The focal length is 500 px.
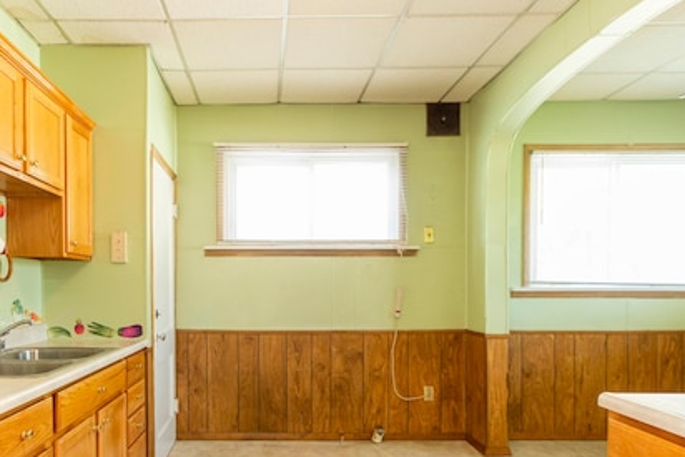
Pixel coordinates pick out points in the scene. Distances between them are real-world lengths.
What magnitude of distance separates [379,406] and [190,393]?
148cm

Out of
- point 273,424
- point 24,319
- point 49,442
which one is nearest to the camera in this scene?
point 49,442

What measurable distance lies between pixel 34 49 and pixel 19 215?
1044 mm

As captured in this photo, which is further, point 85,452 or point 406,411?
point 406,411

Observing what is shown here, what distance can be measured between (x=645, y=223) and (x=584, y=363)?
117 centimetres

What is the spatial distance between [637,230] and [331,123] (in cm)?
248

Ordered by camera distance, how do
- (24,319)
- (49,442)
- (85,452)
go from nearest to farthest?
(49,442) < (85,452) < (24,319)

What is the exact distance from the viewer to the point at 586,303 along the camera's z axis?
4.11 meters

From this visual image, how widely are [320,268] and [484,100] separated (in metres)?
1.73

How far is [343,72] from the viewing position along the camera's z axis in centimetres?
345

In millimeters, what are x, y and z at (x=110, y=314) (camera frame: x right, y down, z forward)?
(-1367, 508, 2782)

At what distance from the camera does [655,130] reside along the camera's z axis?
14.0ft

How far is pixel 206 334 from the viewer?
377cm

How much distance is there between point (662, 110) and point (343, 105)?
96.3 inches

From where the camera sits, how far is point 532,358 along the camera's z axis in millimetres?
4049

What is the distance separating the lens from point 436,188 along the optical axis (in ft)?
13.6

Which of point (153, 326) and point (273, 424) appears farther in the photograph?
point (273, 424)

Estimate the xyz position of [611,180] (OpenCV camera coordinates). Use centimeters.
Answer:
(203, -36, 421)

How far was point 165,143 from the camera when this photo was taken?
3500 mm

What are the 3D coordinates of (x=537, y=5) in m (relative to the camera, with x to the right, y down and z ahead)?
(0.96, -1.12, 2.78)

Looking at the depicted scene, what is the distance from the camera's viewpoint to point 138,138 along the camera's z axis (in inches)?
114

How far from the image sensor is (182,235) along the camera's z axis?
3.82 m

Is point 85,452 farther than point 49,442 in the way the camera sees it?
Yes
